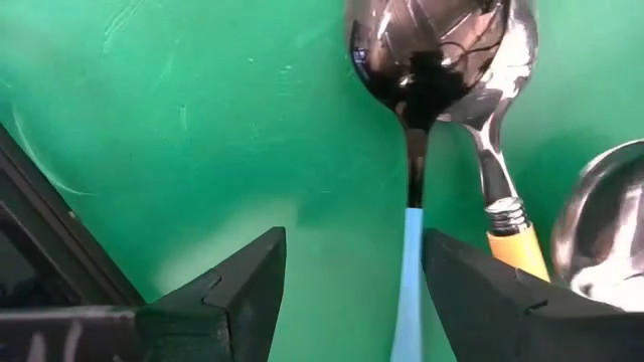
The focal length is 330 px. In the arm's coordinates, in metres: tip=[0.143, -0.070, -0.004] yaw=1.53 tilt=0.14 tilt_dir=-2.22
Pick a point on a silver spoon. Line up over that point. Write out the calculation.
Silver spoon: pixel (424, 41)
Where the gripper would land: (355, 236)
Gap right in the image ≈ 0.016 m
Gap up in the image ≈ 0.059 m
Image right, in the arm's axes = (cos(yaw), sin(yaw)) = (cos(1.53), sin(1.53)) = (0.041, 0.999)
Image up, in the arm's axes = (-sin(yaw), cos(yaw)) = (-0.999, 0.041)
Move = gap right × image right + gap up × image up = 0.016 × (0.041, 0.999) + 0.059 × (-0.999, 0.041) = (-0.058, 0.018) m
Goal = tip + move = (0.143, -0.070) + (-0.058, 0.018) = (0.085, -0.052) m
Distance to move = √((-0.058)² + 0.018²) = 0.061 m
Lined up already (within 0.02 m)? 0.061 ≥ 0.02, so no
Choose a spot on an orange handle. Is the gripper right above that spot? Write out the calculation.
Orange handle: pixel (515, 249)
Where the gripper would land: (355, 236)
Gap right in the image ≈ 0.044 m
Gap up in the image ≈ 0.007 m (measured parallel to the ground, though from here the point appears below the landing spot)
Image right, in the arm's axes = (cos(yaw), sin(yaw)) = (cos(1.53), sin(1.53)) = (0.041, 0.999)
Image up, in the arm's axes = (-sin(yaw), cos(yaw)) = (-0.999, 0.041)
Move = gap right × image right + gap up × image up = 0.044 × (0.041, 0.999) + 0.007 × (-0.999, 0.041) = (-0.005, 0.044) m
Goal = tip + move = (0.143, -0.070) + (-0.005, 0.044) = (0.138, -0.026) m
Distance to move = √((-0.005)² + 0.044²) = 0.044 m
Lined up (within 0.02 m)? 0.044 ≥ 0.02, so no
